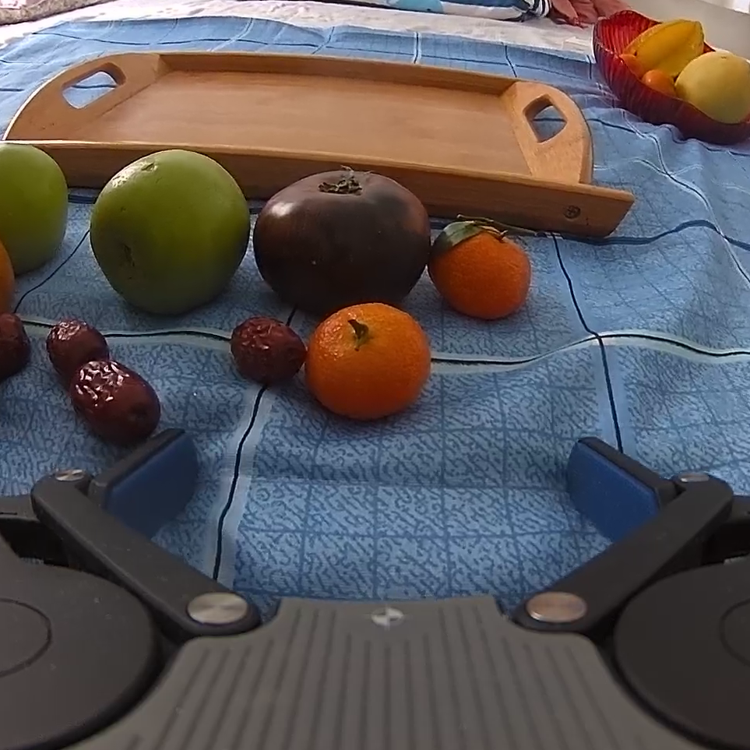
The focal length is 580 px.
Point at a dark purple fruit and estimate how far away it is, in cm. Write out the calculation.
Location: (338, 239)
Endpoints: (254, 253), (429, 229)
Size in pixels = sqrt((429 - 254)^2 + (253 - 229)^2) = 177 px
True size: about 6.3 cm
Depth = focal length * true size / size in pixels = 580 * 6.3 / 177 = 20.6 cm
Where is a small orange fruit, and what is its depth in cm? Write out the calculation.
Location: (367, 355)
Endpoints: (304, 361), (430, 361)
Size in pixels = 430 - 304 = 126 px
True size: about 3.6 cm
Depth = focal length * true size / size in pixels = 580 * 3.6 / 126 = 16.6 cm
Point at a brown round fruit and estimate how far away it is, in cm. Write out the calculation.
Location: (269, 351)
Endpoints: (256, 317), (280, 382)
Size in pixels = sqrt((280 - 256)^2 + (382 - 317)^2) = 69 px
True size: about 2.1 cm
Depth = focal length * true size / size in pixels = 580 * 2.1 / 69 = 17.7 cm
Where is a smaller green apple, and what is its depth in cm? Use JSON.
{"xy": [13, 186], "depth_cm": 19.9}
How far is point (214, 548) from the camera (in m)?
0.126
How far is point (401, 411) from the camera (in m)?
0.167
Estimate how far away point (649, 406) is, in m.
0.169
